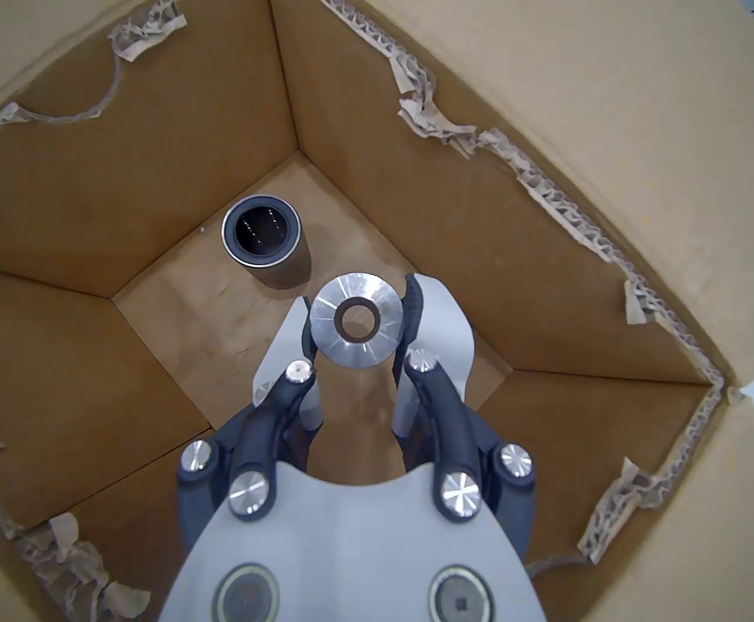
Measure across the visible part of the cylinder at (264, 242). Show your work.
True size ≈ 4.8 cm
Opposite edges: (228, 253), (303, 232)
Size in the image = √((303 − 228)² + (253 − 232)²) = 78 px
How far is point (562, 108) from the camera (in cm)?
10.0
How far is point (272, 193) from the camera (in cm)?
25.8
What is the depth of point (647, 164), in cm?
9.6
